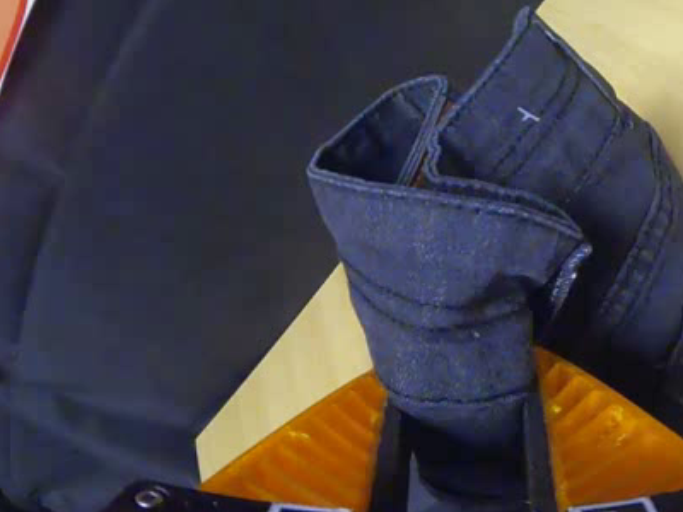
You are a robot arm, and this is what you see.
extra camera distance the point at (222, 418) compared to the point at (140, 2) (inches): 18.3
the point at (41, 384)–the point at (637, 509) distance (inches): 30.4
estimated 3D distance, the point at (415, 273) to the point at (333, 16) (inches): 13.4
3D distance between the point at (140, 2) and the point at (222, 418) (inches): 26.2
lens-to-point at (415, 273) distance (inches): 4.2
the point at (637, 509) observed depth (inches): 2.7
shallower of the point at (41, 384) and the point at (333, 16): point at (333, 16)
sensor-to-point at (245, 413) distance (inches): 28.3
